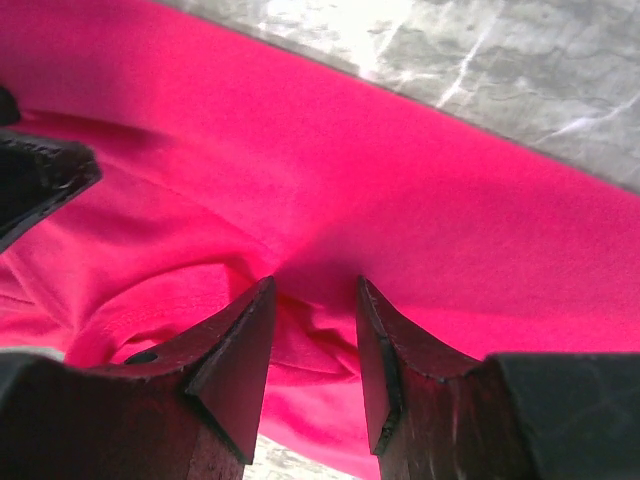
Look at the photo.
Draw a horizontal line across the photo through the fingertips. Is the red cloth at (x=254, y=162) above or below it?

above

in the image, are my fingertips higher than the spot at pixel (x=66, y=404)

yep

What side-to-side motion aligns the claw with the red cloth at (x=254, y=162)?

left 2.0 cm

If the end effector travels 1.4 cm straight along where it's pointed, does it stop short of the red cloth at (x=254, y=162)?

yep

